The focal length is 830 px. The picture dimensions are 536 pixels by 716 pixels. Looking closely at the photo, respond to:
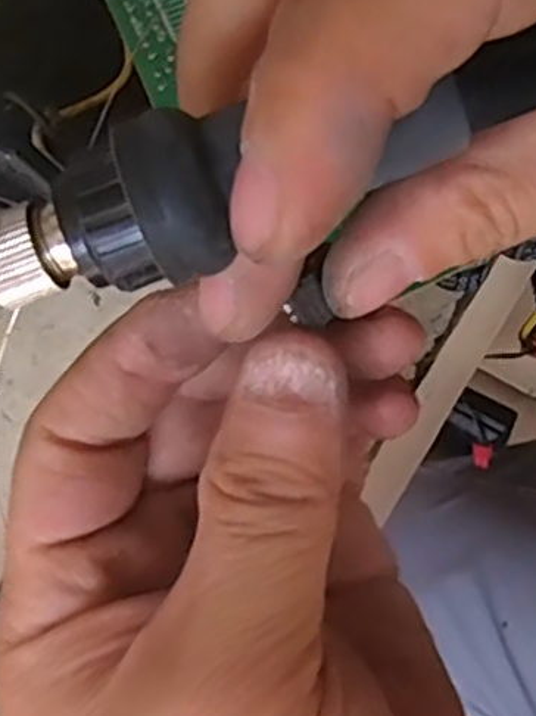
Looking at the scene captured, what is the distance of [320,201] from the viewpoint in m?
0.092

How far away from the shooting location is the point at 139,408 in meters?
0.154

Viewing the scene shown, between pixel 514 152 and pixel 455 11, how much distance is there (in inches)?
1.55

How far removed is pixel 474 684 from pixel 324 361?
40.7cm

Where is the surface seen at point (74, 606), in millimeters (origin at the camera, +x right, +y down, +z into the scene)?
(-31, 40, 150)

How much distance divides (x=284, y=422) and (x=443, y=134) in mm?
53

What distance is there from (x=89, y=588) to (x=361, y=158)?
94 mm

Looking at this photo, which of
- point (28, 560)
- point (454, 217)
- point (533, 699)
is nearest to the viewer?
point (454, 217)

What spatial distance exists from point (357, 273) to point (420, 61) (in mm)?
45

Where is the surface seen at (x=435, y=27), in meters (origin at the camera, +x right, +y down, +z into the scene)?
(0.019, -0.038, 0.088)

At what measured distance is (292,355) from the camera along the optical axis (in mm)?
135

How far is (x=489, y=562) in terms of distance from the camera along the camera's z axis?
47.7cm

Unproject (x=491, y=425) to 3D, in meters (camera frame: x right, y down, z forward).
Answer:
(0.136, 0.039, 0.501)

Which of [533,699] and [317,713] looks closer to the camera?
[317,713]

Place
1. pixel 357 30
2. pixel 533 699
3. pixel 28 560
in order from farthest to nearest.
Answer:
1. pixel 533 699
2. pixel 28 560
3. pixel 357 30

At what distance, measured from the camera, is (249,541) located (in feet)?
0.433

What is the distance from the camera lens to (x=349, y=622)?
0.157 metres

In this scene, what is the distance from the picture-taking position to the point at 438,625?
48.4 cm

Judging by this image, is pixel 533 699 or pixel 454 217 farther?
pixel 533 699

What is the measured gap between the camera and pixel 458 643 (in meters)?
0.480

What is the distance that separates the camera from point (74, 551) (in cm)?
15.2

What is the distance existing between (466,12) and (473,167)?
0.037 metres
